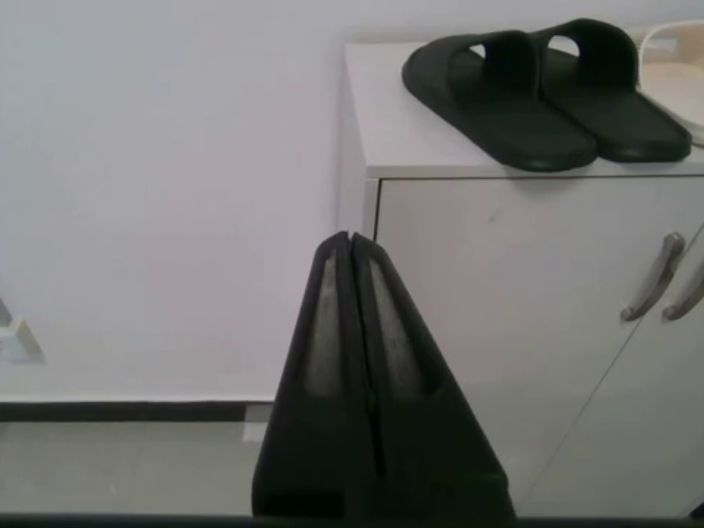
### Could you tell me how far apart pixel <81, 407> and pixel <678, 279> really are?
It comes to 871 millimeters.

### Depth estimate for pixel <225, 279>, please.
I'd say 658 millimeters.

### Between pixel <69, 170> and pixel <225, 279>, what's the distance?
My estimate is 235 millimeters.

